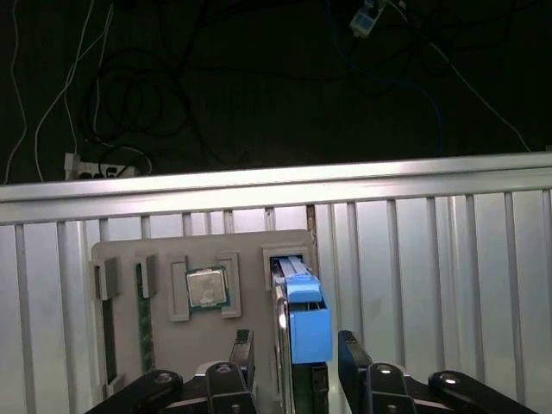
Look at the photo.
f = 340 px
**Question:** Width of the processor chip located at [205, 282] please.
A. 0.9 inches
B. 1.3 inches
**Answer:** B.

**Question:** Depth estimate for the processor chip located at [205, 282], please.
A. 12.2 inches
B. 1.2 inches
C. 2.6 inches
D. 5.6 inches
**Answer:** A.

